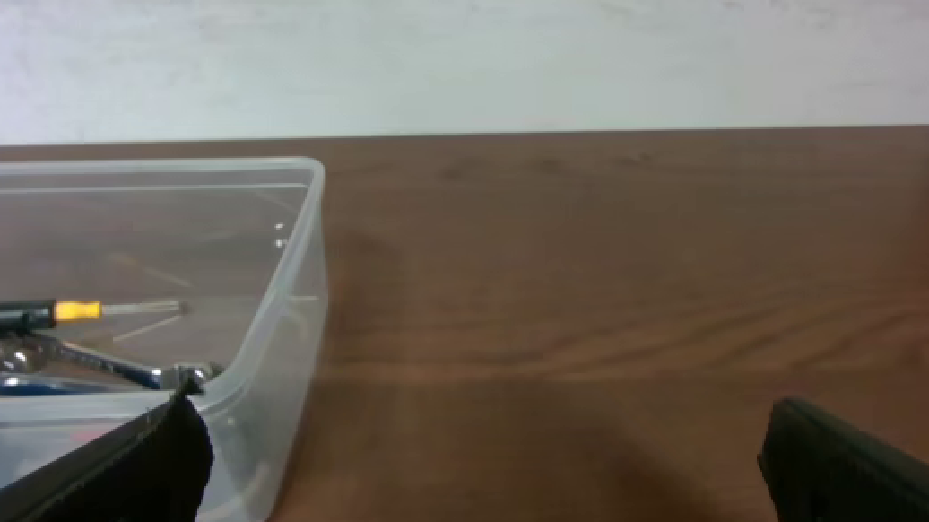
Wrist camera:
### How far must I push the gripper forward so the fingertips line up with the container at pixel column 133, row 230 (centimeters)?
Looks like 24.7 cm.

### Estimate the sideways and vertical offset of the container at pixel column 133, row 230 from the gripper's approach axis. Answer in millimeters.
Move 212 mm left and 72 mm down.

